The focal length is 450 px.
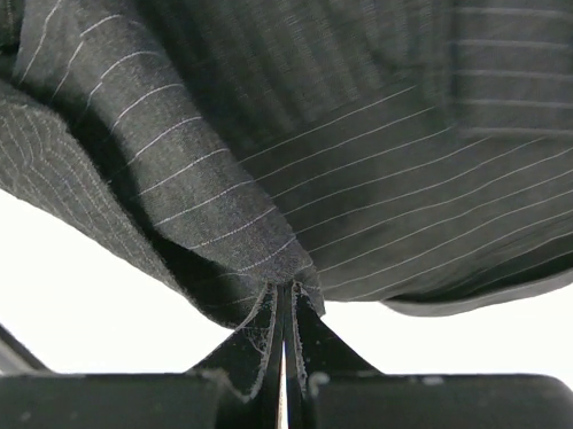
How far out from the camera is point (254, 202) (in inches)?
5.78

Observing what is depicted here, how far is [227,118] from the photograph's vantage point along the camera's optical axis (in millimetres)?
205

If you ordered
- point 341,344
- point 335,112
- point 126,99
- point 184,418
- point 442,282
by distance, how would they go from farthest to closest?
1. point 442,282
2. point 335,112
3. point 126,99
4. point 341,344
5. point 184,418

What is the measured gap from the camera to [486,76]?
185mm

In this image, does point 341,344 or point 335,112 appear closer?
point 341,344

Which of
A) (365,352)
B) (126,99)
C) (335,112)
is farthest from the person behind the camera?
(365,352)

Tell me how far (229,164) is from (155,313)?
17.3cm

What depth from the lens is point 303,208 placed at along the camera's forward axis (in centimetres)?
21.7

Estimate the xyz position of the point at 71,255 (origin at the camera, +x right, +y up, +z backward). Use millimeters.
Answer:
(-128, -24, -267)

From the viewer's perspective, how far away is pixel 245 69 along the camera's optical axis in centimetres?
19.4

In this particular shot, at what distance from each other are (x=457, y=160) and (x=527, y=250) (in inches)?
2.54

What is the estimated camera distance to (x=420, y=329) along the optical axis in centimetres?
27.8

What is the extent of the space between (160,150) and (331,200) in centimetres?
9.5

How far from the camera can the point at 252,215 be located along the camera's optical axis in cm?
14.6

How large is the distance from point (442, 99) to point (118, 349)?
0.257 m

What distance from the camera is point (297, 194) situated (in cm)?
21.5

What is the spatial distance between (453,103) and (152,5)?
0.426ft

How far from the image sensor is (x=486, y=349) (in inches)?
11.19

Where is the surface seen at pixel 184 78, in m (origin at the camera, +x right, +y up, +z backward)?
(-0.044, 0.059, -0.196)

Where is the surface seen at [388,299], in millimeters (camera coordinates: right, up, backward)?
(55, -46, -241)

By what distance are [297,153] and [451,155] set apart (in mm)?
70

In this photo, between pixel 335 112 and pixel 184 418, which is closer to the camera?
pixel 184 418
